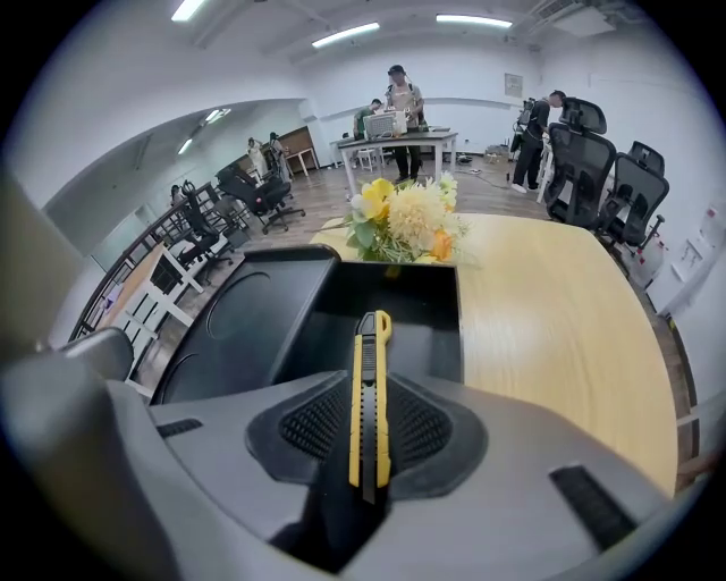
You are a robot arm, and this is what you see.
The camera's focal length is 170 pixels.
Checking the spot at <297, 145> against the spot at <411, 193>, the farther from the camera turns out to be the spot at <297, 145>.
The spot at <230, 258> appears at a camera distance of 1.68 m.
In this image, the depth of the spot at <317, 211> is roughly 2.16 m.
